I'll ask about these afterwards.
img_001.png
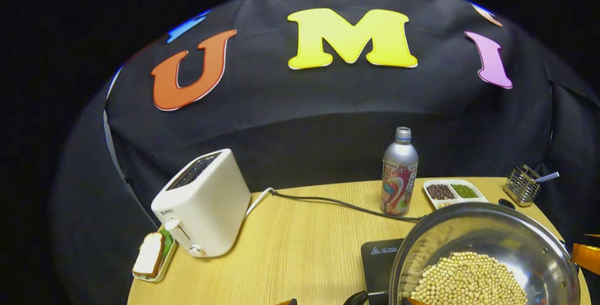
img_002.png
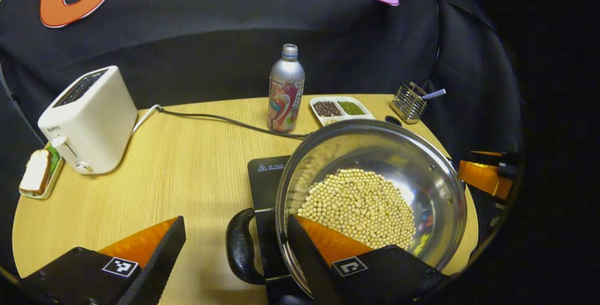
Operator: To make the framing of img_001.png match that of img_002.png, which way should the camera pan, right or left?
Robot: right
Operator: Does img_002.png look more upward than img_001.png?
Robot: no
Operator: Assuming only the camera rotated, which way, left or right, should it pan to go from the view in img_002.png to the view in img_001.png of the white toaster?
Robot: left
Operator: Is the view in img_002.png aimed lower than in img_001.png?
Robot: yes
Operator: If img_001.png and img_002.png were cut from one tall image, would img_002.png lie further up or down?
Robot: down
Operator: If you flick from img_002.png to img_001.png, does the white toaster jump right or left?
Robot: right
